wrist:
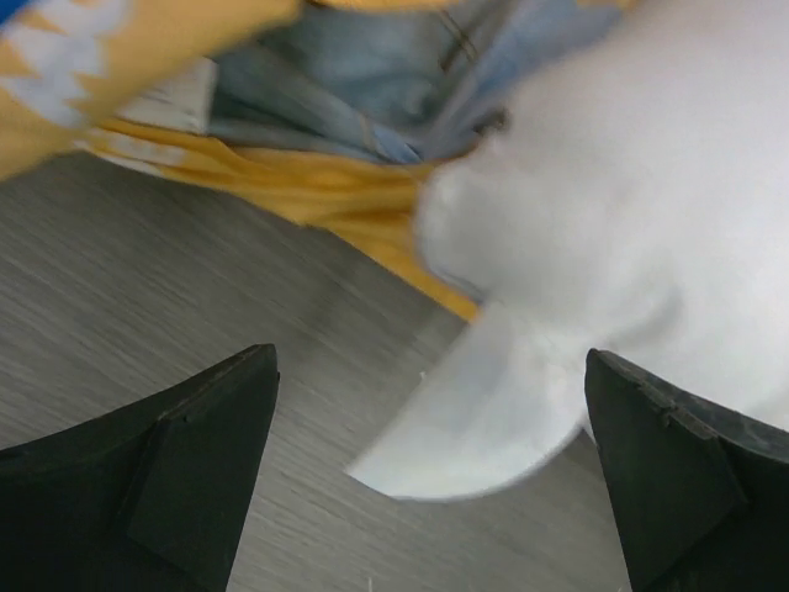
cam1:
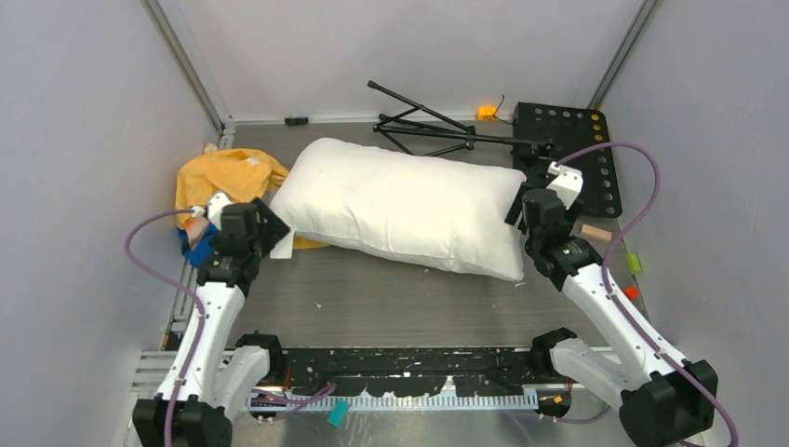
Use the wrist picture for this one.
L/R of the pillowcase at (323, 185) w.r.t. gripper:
left
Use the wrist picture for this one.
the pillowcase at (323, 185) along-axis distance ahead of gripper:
124 millimetres
